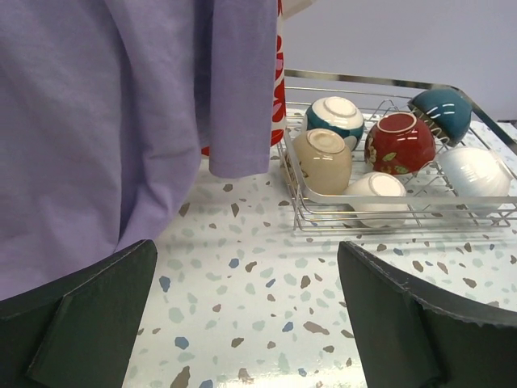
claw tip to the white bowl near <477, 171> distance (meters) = 0.440
